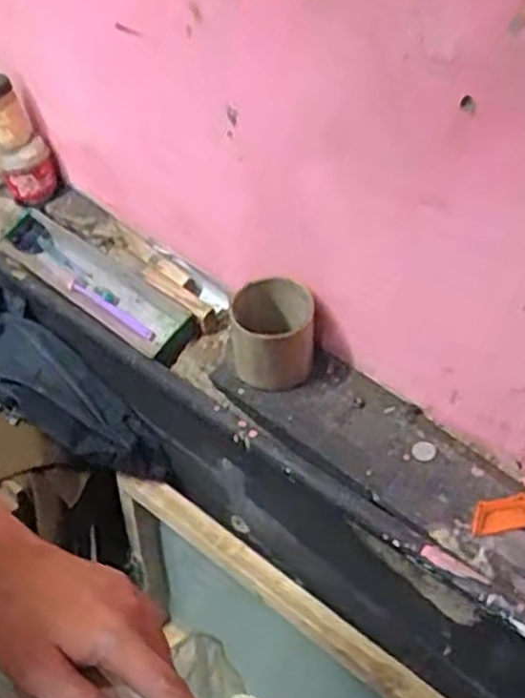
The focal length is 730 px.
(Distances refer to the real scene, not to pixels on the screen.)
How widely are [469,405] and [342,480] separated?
14.3cm

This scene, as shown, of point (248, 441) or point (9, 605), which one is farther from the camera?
point (248, 441)

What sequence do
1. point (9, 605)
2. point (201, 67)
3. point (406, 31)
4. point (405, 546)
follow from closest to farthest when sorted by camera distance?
1. point (9, 605)
2. point (406, 31)
3. point (405, 546)
4. point (201, 67)

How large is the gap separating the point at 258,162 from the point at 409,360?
0.257 metres

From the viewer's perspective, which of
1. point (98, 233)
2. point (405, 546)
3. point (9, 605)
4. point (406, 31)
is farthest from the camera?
point (98, 233)

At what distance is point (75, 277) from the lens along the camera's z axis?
3.341ft

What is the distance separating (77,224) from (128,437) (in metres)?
0.327

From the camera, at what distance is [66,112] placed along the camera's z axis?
1.036 metres

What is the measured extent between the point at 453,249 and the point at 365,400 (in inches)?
9.12

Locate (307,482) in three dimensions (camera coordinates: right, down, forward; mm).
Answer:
(47, 138, 745)

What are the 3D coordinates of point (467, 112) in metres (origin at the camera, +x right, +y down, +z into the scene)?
(0.145, -0.168, 0.541)

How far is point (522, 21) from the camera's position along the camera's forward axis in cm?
47.9

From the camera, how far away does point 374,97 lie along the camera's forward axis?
59.6 centimetres

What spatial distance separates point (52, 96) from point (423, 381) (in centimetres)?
66.2

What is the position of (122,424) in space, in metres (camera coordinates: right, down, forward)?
(-0.206, 0.112, 1.065)

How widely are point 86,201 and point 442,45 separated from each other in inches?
28.62

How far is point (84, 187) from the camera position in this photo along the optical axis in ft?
3.642

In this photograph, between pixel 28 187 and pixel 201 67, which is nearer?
pixel 201 67

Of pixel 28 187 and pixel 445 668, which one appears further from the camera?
pixel 28 187

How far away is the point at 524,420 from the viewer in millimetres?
664

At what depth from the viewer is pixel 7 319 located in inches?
45.51

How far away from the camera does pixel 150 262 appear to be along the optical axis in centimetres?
99.5

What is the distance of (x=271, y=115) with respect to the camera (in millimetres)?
721
